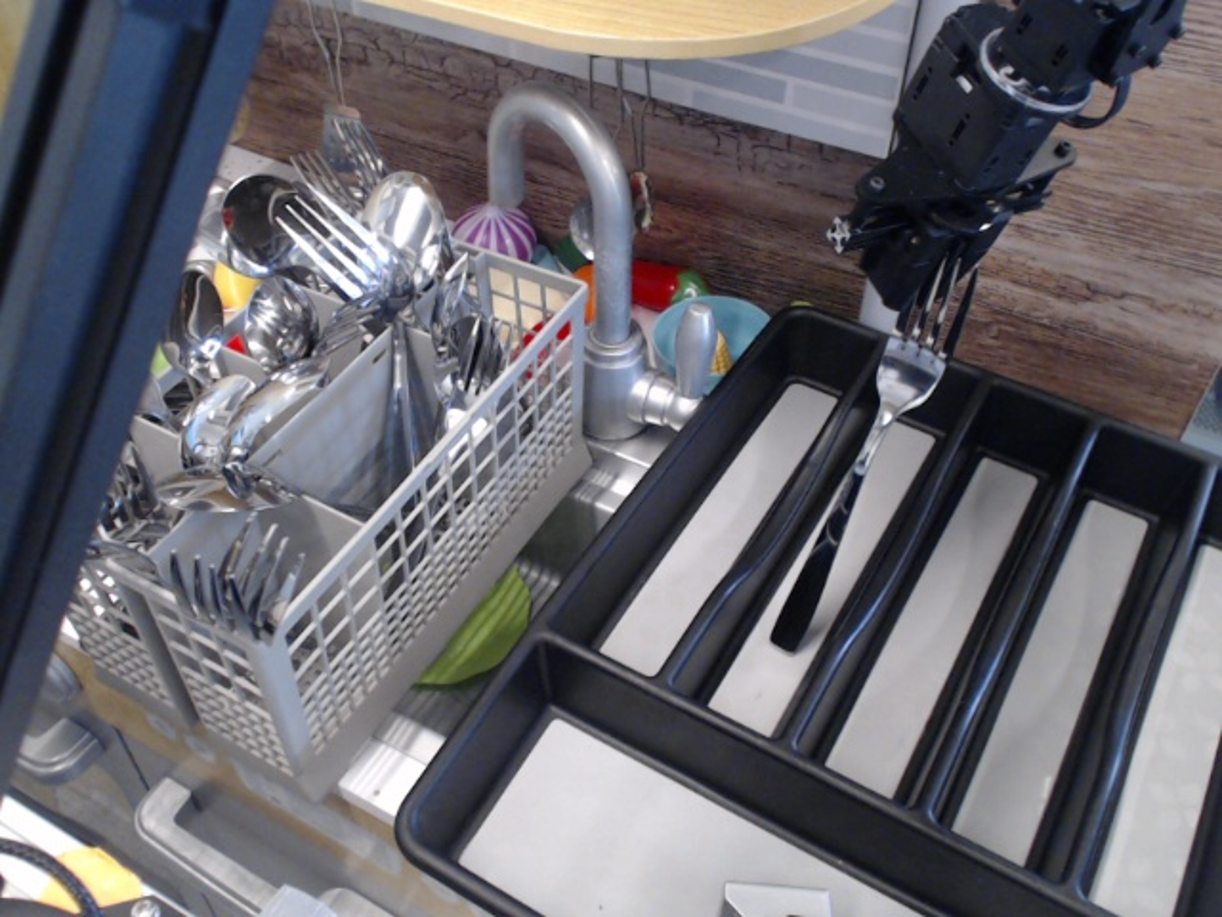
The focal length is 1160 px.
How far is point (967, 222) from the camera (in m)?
0.445
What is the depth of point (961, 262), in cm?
45.4
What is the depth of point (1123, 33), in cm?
36.4
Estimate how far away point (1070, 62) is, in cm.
36.7
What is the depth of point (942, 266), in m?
0.463
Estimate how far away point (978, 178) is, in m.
0.409
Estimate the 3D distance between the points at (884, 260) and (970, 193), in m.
0.052
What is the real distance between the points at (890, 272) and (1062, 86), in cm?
10.3
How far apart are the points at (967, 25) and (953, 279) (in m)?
0.104
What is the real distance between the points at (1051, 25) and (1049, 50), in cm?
0.8
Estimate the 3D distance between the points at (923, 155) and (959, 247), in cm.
4.7
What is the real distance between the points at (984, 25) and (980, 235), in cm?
7.8
